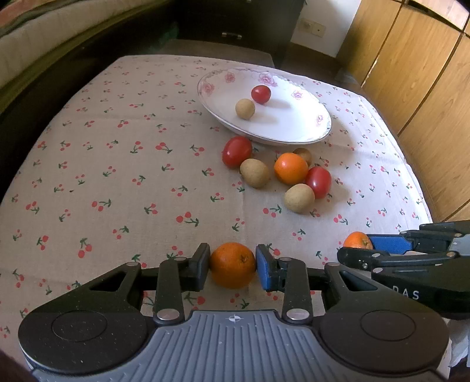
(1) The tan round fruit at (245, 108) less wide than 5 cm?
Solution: Yes
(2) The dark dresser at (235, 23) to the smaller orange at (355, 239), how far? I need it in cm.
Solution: Approximately 102.9 cm.
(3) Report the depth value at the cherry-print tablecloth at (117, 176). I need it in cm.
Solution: It's about 19.1 cm away.
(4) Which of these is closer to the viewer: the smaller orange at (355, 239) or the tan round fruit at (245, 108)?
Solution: The nearer one is the smaller orange.
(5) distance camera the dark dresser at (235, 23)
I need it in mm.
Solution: Roughly 767 mm from the viewpoint.
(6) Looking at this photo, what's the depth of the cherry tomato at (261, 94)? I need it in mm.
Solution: Close to 286 mm.
